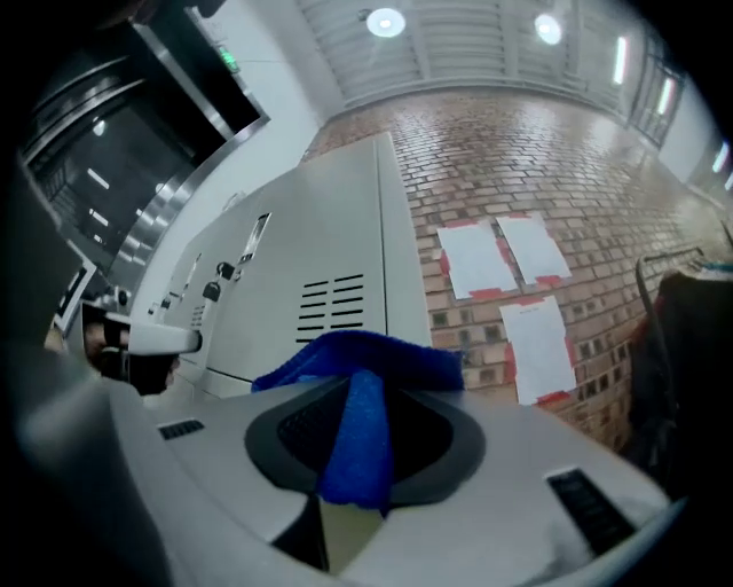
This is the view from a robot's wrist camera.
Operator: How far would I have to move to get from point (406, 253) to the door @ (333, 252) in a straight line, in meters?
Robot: About 0.075 m.
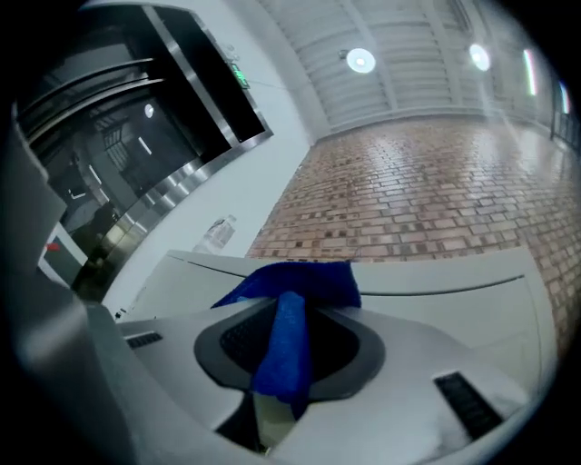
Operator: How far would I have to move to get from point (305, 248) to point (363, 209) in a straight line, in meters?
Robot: About 0.414 m.
